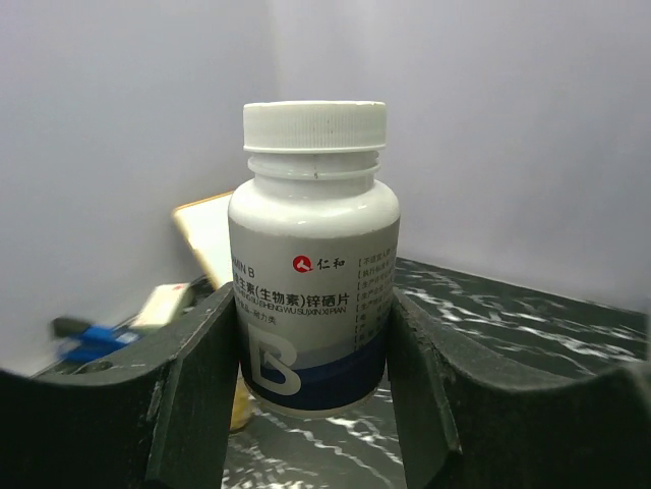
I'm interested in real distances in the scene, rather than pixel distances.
The spot at pixel 254,149 lies at a distance from the spot at pixel 290,46 of about 84 cm.
The spot at pixel 290,46 lies at roughly 84 cm from the camera.
In camera coordinates, the spot at pixel 382,445 has a depth of 43 cm.
Comparing the spot at pixel 137,381 with the spot at pixel 478,164, the object at greater depth is the spot at pixel 478,164.
